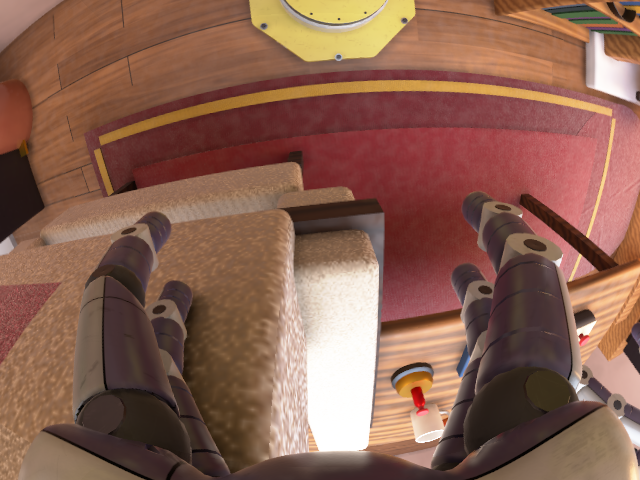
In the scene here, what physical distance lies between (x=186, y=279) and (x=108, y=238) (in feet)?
0.732

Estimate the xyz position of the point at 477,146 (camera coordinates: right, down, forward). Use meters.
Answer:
(0.639, -0.379, 1.014)

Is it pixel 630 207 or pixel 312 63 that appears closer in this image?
pixel 312 63

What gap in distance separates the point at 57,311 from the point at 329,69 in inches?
39.78

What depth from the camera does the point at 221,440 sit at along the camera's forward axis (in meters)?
0.122

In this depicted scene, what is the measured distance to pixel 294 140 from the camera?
0.992 m

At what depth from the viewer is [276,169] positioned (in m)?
0.630

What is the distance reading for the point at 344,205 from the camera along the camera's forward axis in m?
0.402

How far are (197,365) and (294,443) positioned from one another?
3.75 inches

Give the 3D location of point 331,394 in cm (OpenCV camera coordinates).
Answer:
(2.0, 27.0, 45.7)

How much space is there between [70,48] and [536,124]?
206.8 centimetres

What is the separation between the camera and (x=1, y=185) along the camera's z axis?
746mm

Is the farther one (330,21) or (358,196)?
(358,196)

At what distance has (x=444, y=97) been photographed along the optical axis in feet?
3.032

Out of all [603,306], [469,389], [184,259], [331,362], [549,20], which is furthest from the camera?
[549,20]

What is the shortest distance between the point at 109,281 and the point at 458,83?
1.164 meters

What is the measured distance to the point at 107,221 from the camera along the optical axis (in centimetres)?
55.0

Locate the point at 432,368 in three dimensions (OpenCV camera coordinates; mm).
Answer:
(262, 299, 594)

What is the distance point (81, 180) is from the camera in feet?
3.372

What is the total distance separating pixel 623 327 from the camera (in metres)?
1.285

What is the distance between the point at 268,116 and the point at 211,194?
1.746 ft

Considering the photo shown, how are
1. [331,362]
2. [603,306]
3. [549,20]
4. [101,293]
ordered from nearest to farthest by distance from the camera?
[101,293] < [331,362] < [603,306] < [549,20]

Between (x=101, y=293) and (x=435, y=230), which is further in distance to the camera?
(x=435, y=230)
